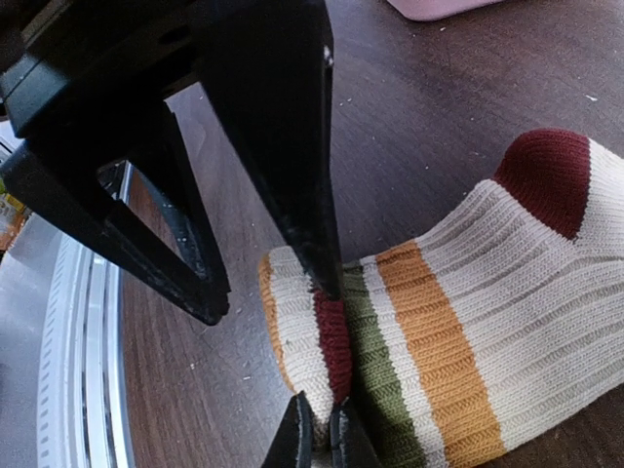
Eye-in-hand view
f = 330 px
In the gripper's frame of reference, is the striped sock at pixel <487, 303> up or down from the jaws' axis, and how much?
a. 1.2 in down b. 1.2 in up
b
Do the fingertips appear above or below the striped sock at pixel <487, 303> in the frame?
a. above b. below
b
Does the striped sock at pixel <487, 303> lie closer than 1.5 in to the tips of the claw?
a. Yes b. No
b
